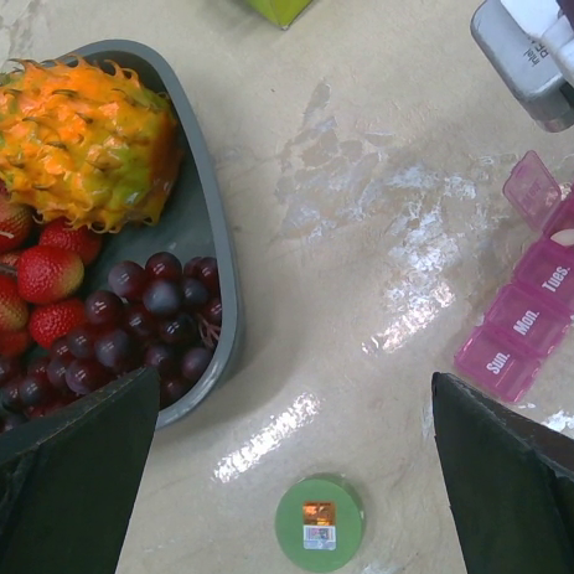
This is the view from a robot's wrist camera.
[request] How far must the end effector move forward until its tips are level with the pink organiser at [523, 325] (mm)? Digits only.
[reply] 80
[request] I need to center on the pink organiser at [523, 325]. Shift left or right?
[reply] right
